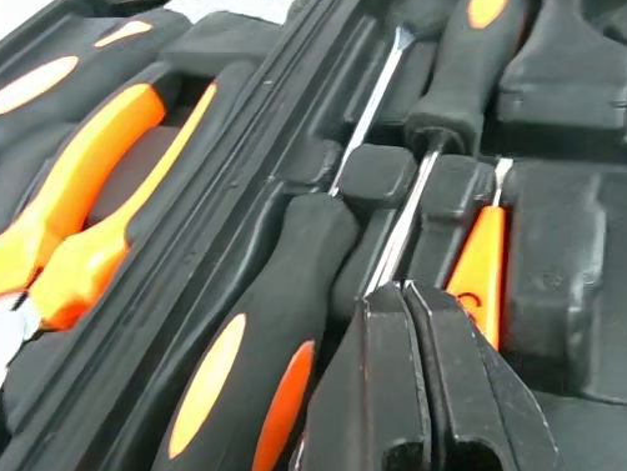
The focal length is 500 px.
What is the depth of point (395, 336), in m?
0.074
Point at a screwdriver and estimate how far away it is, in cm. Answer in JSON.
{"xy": [486, 23], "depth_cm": 14.8}
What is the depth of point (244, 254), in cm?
11.6
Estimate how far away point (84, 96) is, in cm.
15.3
